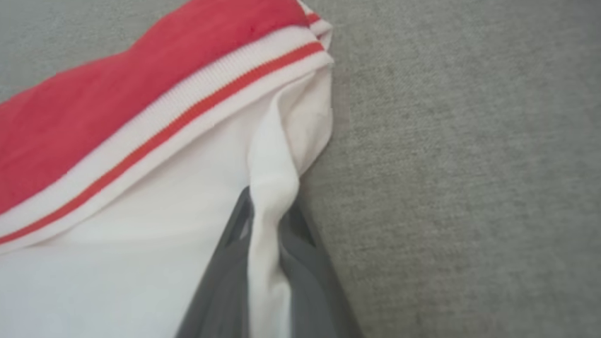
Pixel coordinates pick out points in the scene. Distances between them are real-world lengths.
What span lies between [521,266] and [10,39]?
264mm

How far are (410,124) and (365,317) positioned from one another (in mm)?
57

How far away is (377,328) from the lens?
79mm

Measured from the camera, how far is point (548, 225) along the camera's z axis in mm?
84

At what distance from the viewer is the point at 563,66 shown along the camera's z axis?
4.16 inches

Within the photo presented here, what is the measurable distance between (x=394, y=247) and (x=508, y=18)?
0.089 meters

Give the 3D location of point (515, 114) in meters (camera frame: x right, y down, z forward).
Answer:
(0.061, -0.015, 0.101)

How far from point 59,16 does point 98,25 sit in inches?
1.65

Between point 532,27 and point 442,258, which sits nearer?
point 442,258

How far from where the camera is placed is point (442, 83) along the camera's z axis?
0.363 ft

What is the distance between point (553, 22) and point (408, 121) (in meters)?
0.060

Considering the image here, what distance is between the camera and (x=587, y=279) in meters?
0.077

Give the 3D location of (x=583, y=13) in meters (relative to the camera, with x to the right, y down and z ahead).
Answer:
(0.091, -0.050, 0.115)

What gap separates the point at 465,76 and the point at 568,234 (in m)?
0.053

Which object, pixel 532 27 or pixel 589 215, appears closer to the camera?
pixel 589 215

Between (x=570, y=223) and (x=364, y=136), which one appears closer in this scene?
(x=570, y=223)

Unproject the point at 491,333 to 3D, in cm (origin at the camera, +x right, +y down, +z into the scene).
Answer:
(4.2, 3.6, 7.5)

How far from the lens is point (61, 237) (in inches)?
4.20

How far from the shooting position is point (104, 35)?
16.9cm

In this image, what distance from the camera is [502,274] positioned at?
81 millimetres

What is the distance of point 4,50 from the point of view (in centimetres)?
18.6
